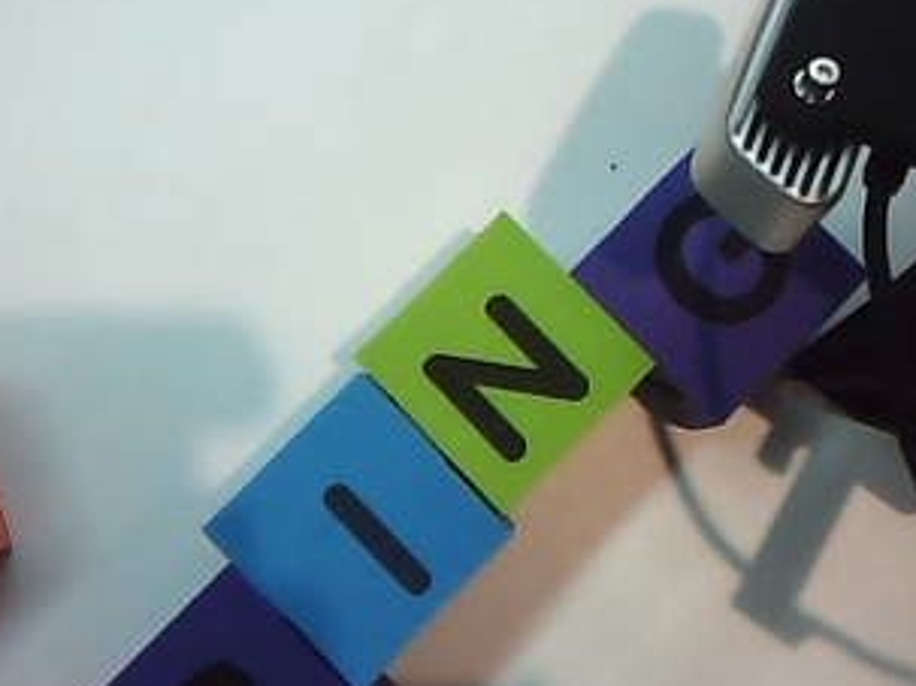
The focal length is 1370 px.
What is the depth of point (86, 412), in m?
0.361
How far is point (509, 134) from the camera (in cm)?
37.4
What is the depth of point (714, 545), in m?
0.355
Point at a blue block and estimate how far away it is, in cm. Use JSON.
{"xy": [355, 530], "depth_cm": 30.7}
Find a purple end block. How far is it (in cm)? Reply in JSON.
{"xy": [717, 309], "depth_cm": 31.5}
